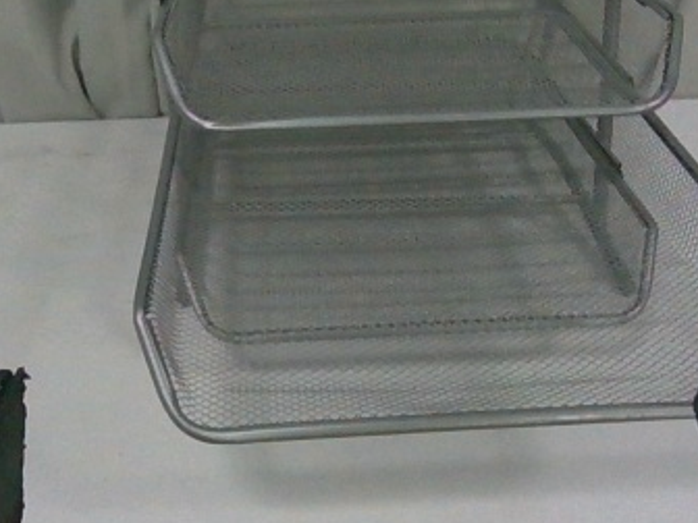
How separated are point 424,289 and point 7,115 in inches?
16.10

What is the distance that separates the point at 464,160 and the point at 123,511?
382mm

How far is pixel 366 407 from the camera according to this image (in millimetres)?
337

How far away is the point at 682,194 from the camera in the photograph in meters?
0.394

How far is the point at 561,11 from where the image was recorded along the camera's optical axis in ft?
2.082

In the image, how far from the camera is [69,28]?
2.154ft

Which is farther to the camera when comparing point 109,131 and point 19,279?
point 109,131

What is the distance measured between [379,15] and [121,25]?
21.7cm

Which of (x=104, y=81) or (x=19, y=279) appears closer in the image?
(x=19, y=279)

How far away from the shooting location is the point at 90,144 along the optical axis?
2.205 feet

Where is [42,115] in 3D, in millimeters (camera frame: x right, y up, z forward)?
(-269, 128, 697)

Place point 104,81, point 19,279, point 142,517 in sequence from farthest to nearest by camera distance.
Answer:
1. point 104,81
2. point 19,279
3. point 142,517

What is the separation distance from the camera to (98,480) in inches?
16.05

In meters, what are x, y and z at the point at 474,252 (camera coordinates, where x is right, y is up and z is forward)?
(0.083, 0.007, 0.568)

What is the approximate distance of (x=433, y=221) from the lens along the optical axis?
591 millimetres

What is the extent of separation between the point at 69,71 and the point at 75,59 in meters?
0.012

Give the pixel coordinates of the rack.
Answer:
(408, 34)

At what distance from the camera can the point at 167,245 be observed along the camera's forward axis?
0.342m
